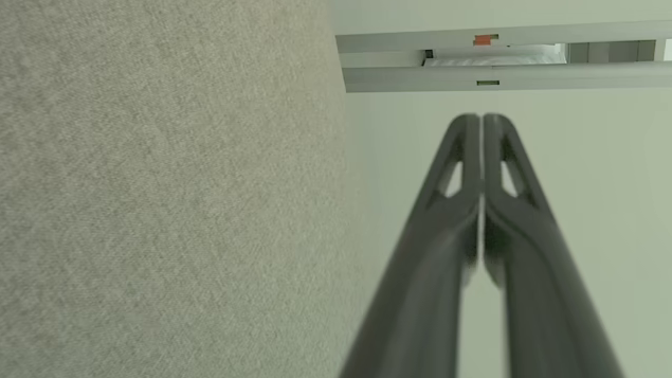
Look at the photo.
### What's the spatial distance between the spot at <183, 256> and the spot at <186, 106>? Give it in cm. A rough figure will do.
about 7 cm

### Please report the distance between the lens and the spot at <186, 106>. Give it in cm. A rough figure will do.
about 25 cm

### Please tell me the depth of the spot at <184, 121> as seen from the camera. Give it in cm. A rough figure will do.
about 25 cm

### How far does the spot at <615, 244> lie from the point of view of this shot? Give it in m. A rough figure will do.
about 0.84 m

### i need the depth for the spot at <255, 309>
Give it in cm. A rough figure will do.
about 31 cm

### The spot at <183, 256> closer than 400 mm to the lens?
yes

